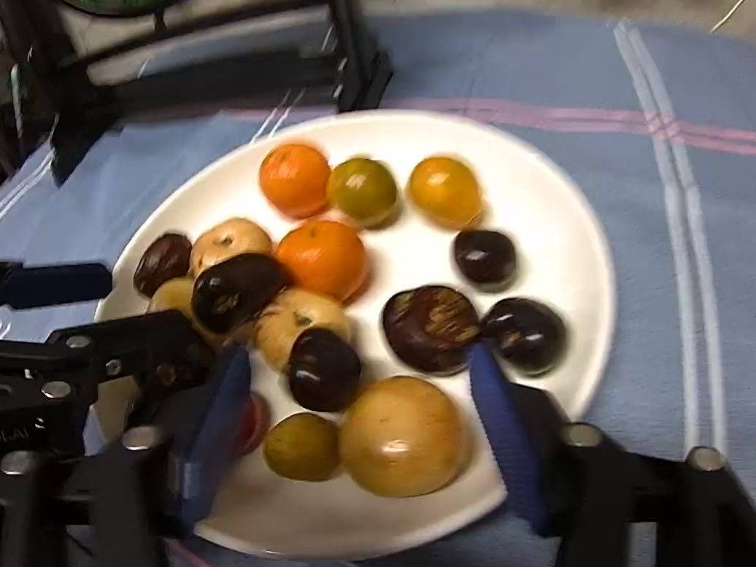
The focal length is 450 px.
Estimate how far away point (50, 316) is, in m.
0.263
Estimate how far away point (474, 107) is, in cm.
30.9
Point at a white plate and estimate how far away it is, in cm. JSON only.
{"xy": [265, 514], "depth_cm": 14.4}
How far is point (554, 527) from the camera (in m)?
0.063
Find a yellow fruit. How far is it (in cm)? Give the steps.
Position in the image: (443, 188)
Opposite edges: (425, 215), (471, 170)
Apparent size = √((471 − 425)² + (215 − 170)²) = 64 px
Actual size ≈ 3.3 cm
Distance = focal length × actual size ÷ apparent size = 450 × 3.3 ÷ 64 = 23.2 cm
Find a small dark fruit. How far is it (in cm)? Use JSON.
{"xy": [524, 330], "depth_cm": 15.8}
